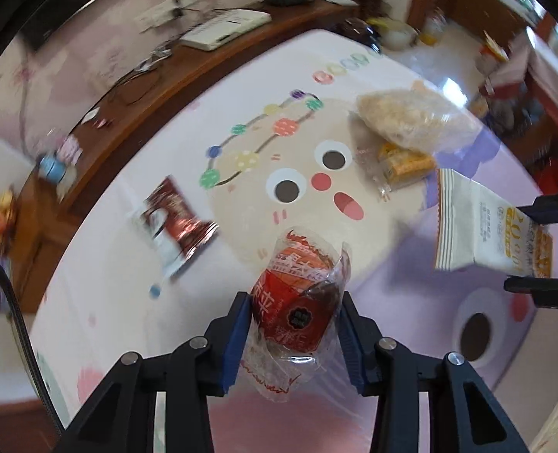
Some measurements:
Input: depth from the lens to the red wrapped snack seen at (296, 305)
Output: approx. 101 mm
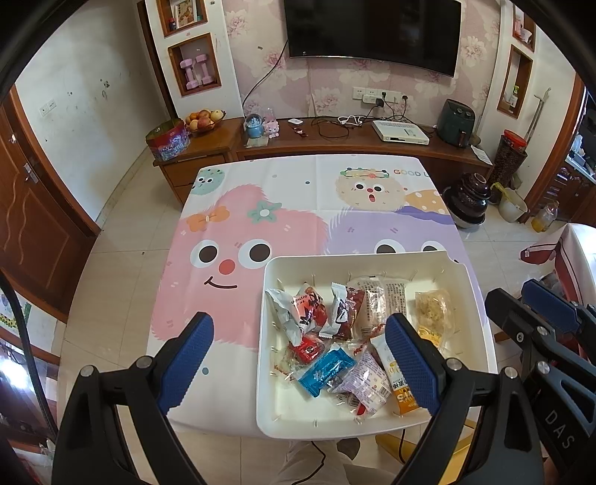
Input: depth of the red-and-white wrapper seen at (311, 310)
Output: approx. 300 mm
